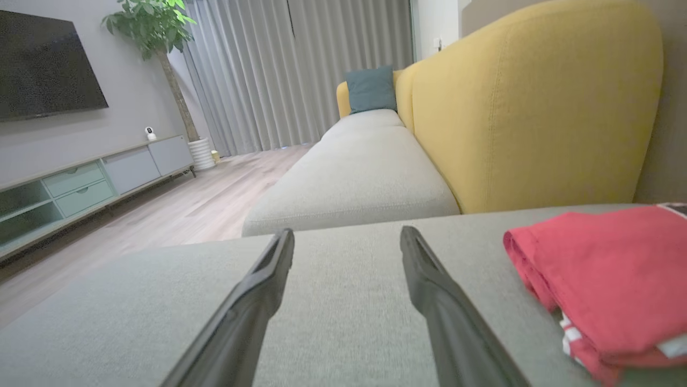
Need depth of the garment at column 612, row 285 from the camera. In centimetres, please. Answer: roughly 18.7 centimetres
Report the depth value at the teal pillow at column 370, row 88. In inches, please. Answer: roughly 99.6 inches
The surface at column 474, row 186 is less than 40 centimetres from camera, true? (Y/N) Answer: N
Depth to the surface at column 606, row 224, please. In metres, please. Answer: roughly 0.230 metres
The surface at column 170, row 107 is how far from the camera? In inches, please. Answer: roughly 119.9 inches
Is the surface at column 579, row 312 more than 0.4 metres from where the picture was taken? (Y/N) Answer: N
